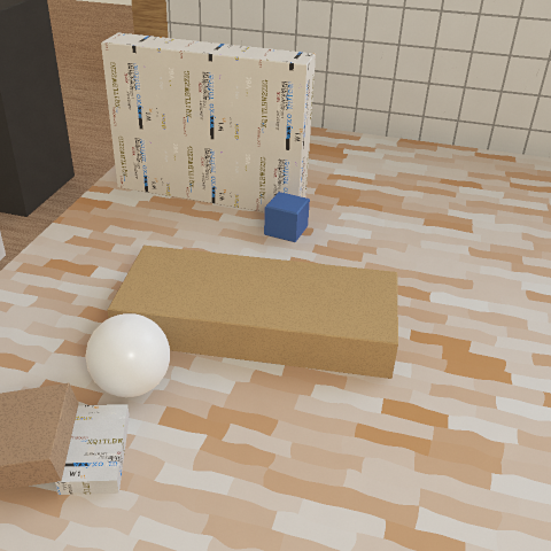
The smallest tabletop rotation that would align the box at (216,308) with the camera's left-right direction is 8 degrees.
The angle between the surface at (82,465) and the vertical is 90 degrees.
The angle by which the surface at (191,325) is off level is 89 degrees.
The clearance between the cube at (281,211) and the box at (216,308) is 7.9 centimetres.
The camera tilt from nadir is 55 degrees.
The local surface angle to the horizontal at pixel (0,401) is 10 degrees.
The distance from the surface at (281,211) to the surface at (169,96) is 15.5 centimetres.
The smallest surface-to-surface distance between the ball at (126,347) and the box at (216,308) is 1.1 centimetres.
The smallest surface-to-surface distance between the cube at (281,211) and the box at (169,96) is 1.0 centimetres.
